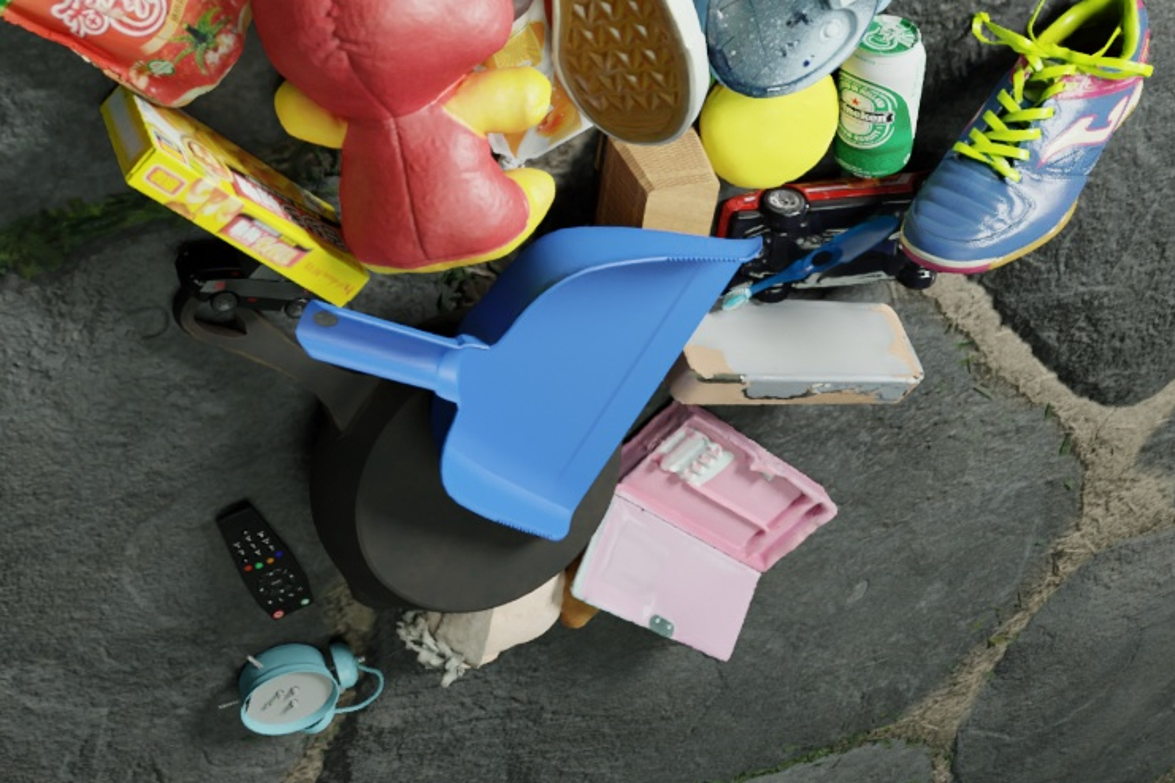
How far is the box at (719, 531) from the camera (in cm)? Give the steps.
Edge pixels: (755, 442), (635, 625)
True span ≈ 17.6 cm
Span in pixels = √((755 - 635)² + (625 - 442)²) = 219 px
Focal length ≈ 1460 px
Distance from the camera = focal length × true span / span in pixels = 1460 × 17.6 / 219 = 117.3 cm
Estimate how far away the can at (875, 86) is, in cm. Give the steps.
Edge pixels: (890, 14), (865, 178)
True span ≈ 10.7 cm
Span in pixels = √((890 - 865)² + (178 - 14)²) = 166 px
Distance from the camera = focal length × true span / span in pixels = 1460 × 10.7 / 166 = 94.1 cm
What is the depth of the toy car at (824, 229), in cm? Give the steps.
Edge pixels: (724, 293), (934, 274)
True span ≈ 14.6 cm
Span in pixels = √((934 - 724)² + (293 - 274)²) = 211 px
Distance from the camera = focal length × true span / span in pixels = 1460 × 14.6 / 211 = 101.0 cm
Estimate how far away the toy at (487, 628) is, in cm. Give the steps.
Edge pixels: (395, 630), (576, 569)
True span ≈ 14.4 cm
Span in pixels = √((576 - 395)² + (630 - 569)²) = 191 px
Distance from the camera = focal length × true span / span in pixels = 1460 × 14.4 / 191 = 110.1 cm
